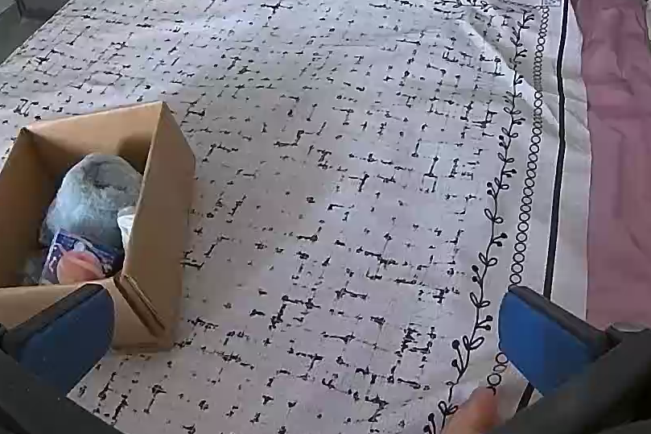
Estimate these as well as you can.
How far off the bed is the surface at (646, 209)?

It's 1.9 centimeters up.

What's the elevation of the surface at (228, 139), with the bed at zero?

Its height is 0.0 centimeters.

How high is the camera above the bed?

It's 39.2 centimeters up.

